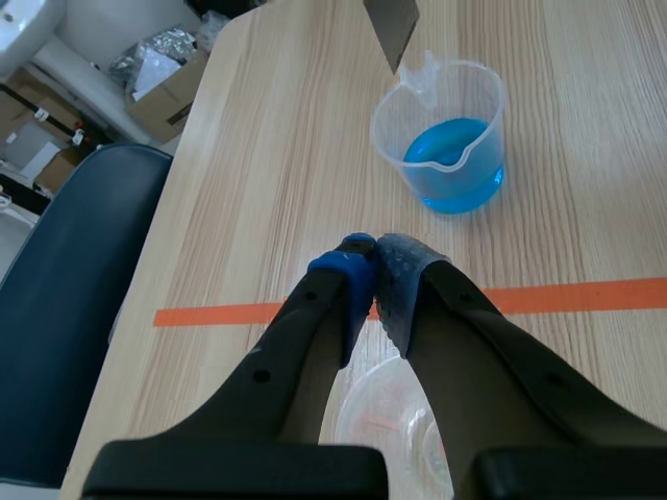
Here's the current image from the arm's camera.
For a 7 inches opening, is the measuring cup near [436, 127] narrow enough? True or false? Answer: True
